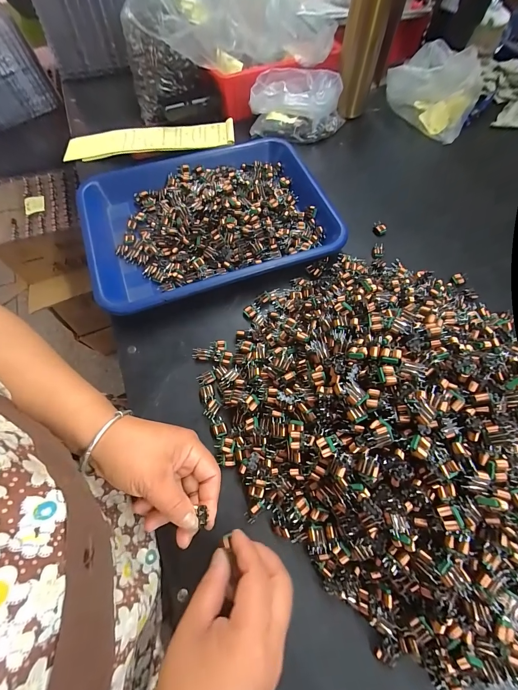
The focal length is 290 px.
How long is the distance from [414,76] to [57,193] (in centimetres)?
82.5

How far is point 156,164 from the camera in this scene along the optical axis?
0.450 meters

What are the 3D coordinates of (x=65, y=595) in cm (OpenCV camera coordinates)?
(-10.4, 13.5, 15.7)

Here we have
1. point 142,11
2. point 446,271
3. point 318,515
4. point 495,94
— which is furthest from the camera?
point 495,94

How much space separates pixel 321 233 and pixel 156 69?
40.6 cm

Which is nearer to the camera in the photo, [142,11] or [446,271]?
[446,271]

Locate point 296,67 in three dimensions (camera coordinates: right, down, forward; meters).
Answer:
(0.063, -0.469, 0.493)

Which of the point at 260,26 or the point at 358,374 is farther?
the point at 260,26

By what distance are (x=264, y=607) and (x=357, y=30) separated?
73.4cm

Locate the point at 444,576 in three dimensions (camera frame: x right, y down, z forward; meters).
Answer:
(0.133, 0.166, 0.209)

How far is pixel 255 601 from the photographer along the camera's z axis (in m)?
0.200

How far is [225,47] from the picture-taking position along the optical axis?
0.494 meters

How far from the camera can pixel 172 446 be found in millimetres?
245

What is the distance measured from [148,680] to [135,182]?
1.877 feet

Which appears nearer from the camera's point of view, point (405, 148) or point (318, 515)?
point (318, 515)

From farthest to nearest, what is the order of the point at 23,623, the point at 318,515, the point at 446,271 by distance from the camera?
the point at 446,271 → the point at 318,515 → the point at 23,623

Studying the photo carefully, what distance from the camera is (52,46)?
0.585m

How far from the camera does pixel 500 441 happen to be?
0.706ft

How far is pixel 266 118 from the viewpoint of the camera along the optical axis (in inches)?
20.04

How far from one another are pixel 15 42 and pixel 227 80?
47.6 centimetres

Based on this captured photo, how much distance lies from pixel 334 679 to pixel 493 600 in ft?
0.464

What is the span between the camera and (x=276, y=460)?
0.284 metres

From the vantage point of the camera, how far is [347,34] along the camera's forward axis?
469 mm
